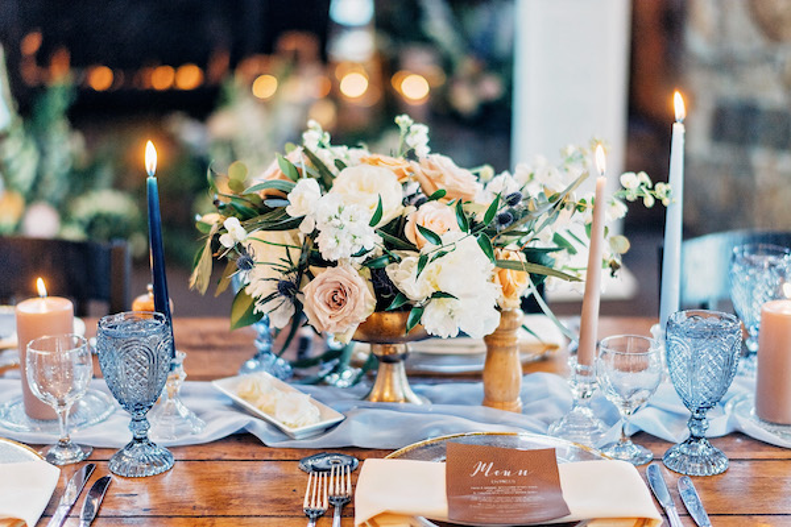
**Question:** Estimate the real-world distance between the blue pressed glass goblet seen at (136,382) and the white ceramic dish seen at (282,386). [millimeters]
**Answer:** 232 mm

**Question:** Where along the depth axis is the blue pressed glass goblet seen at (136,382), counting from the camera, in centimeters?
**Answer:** 142.2 cm

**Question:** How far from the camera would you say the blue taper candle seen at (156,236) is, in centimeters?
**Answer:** 149.5 cm

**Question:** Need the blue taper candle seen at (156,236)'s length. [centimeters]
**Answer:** 22.8 cm

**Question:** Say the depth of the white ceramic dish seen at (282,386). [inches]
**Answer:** 63.3 in

